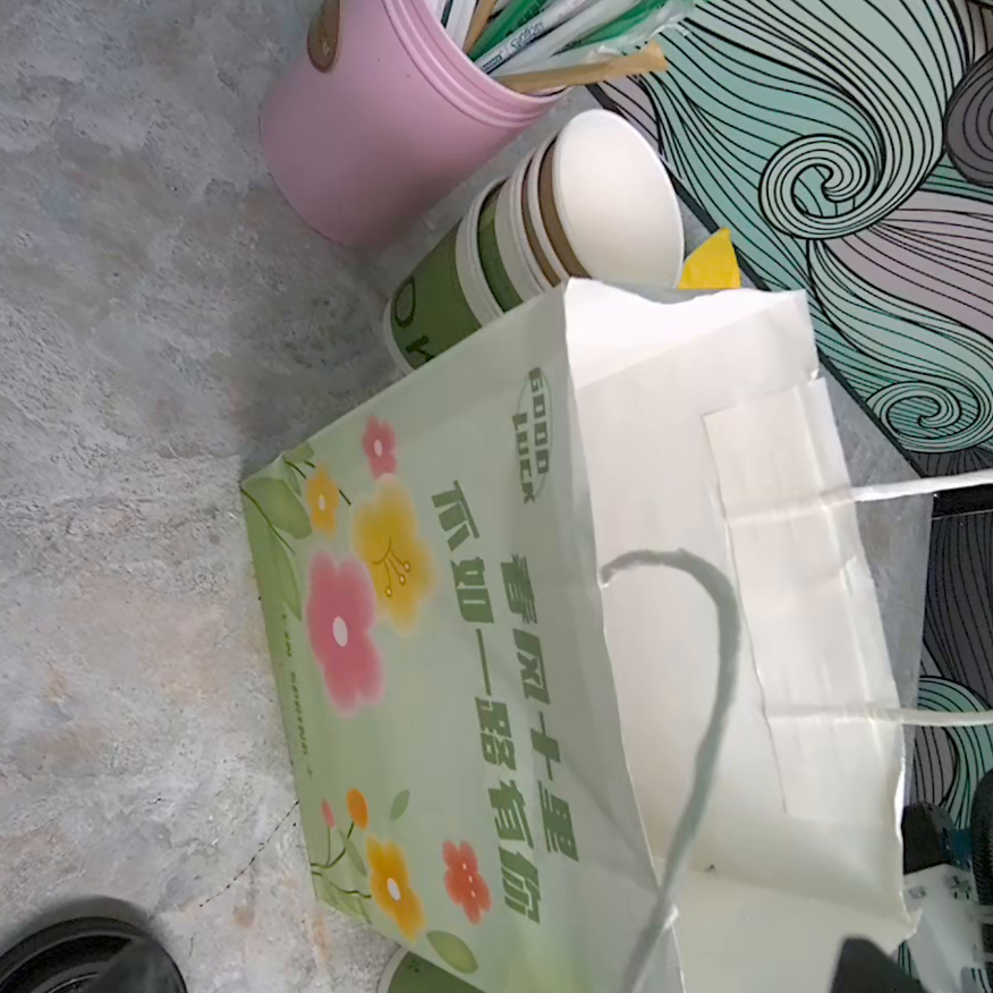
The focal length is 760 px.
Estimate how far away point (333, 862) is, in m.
0.367
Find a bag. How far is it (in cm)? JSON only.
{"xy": [575, 617], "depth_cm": 19.9}
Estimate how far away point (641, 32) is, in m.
0.339
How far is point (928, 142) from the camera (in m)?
0.635
